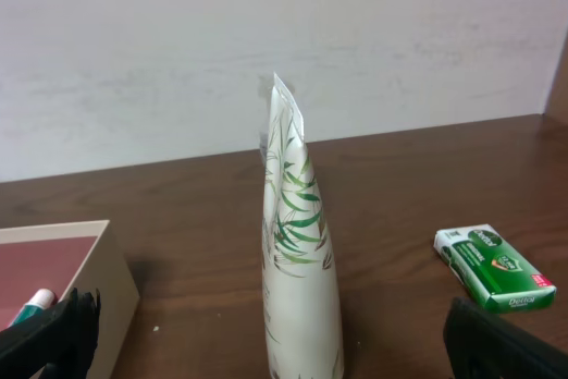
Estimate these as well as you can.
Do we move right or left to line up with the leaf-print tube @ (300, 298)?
In the photo, the leaf-print tube @ (300, 298) is found to the right of the gripper.
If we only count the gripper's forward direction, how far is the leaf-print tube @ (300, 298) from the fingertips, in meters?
Along the tool axis, the leaf-print tube @ (300, 298) sits beyond the tool tip by 0.069 m.
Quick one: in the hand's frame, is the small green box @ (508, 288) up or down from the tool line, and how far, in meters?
The up/down move of the end effector in its own frame that lines it up with the small green box @ (508, 288) is 0.108 m down.
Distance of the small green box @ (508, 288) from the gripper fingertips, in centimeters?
The gap from the gripper tips to the small green box @ (508, 288) is around 26.0 cm.
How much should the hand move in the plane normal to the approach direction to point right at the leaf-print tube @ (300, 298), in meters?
The alignment correction needed for the leaf-print tube @ (300, 298) in the gripper's own frame is 0.015 m right and 0.051 m down.
